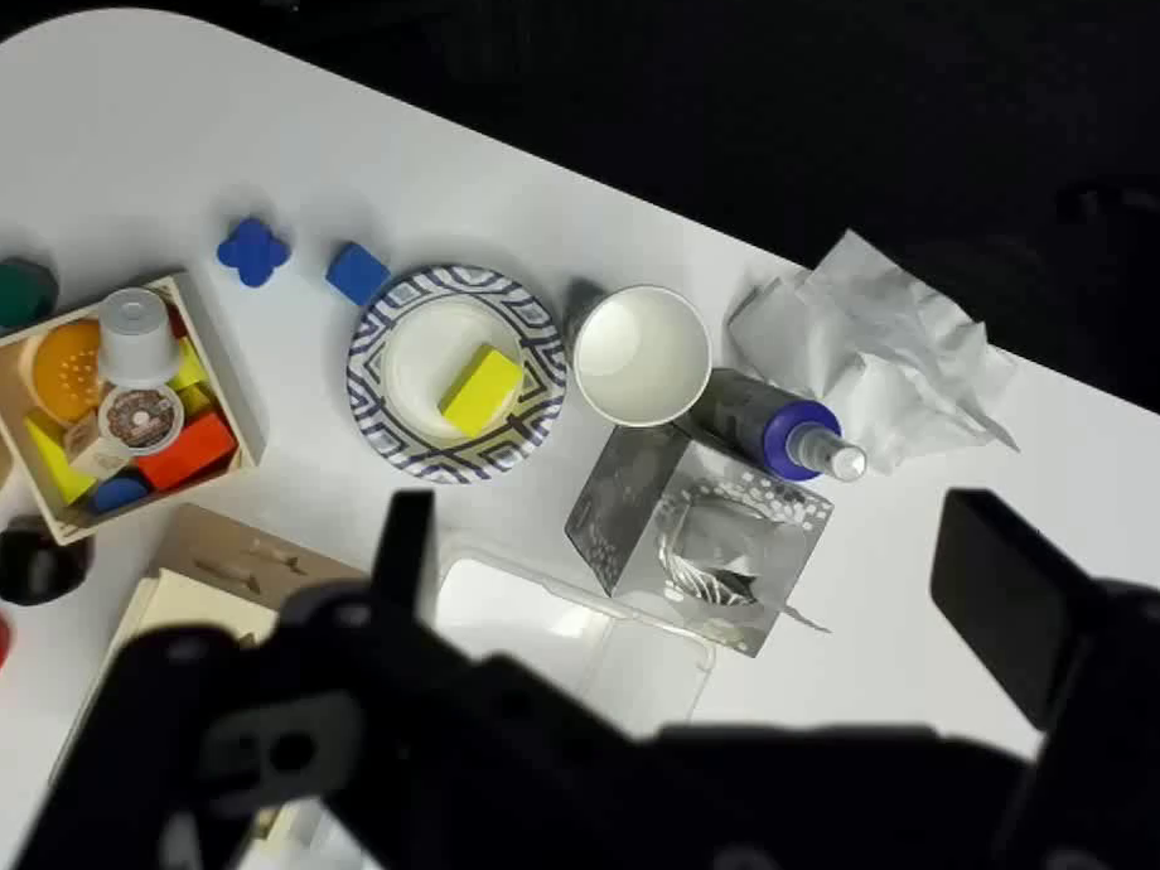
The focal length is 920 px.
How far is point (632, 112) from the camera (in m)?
1.332
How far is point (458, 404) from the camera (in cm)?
63.8
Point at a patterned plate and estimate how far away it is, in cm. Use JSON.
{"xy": [465, 300], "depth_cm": 65.1}
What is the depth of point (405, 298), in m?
0.636
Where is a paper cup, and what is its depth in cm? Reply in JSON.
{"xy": [644, 357], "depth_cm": 59.9}
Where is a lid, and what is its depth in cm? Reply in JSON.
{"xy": [628, 663], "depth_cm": 72.5}
